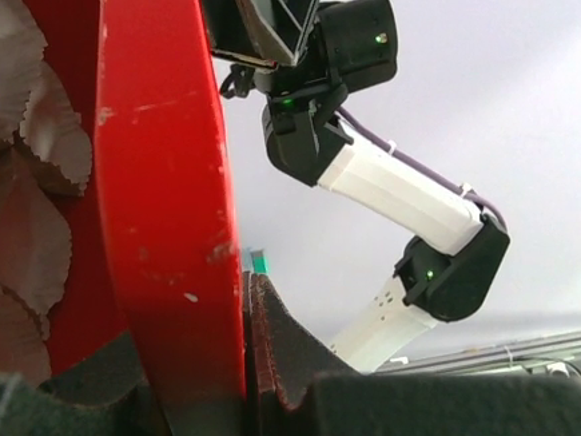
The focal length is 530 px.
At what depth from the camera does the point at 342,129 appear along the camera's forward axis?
1.571ft

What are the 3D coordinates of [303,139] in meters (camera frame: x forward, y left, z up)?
(0.455, -0.011, 0.067)

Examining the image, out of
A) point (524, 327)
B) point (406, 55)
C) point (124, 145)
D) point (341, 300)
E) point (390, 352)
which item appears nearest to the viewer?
point (124, 145)

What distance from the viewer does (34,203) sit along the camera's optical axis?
276mm

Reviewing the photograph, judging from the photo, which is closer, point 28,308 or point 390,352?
point 28,308

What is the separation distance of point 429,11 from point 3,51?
0.661 metres

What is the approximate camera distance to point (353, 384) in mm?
34

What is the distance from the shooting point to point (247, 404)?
0.261 ft

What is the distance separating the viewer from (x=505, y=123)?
2.859 ft

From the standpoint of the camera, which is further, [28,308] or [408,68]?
[408,68]

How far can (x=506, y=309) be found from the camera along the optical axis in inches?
42.12

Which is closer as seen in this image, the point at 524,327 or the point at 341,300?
the point at 341,300

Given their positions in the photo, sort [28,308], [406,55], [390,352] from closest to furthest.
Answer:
[28,308], [390,352], [406,55]

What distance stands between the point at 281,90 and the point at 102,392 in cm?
39.6

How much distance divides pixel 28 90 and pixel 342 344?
19.43 inches

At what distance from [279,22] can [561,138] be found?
726 millimetres

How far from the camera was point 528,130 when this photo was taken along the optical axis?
88.0 cm

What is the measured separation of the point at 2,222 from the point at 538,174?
2.912ft

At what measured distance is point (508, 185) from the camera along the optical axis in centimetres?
92.8

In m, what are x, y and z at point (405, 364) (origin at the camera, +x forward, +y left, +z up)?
(1.021, -0.218, -0.280)

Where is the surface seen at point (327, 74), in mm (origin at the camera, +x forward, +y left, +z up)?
(441, -31, 120)

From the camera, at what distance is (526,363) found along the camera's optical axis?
105.4cm

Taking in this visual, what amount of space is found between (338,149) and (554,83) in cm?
54.4
